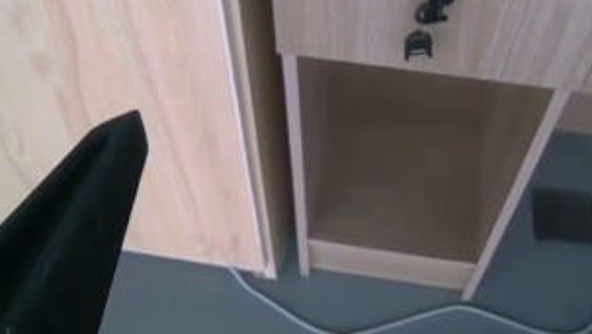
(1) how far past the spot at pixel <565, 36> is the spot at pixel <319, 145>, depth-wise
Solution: I'd say 419 mm.
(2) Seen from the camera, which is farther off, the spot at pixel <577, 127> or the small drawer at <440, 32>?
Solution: The spot at pixel <577, 127> is the farther one.
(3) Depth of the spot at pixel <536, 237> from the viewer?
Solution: Estimated at 1170 mm.
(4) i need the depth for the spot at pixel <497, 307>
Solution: That's 1106 mm.
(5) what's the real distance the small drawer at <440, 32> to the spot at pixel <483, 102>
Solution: I'd say 612 mm.
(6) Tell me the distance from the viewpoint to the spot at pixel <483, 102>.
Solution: Maybe 1155 mm.
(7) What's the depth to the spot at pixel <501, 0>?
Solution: 540 mm.
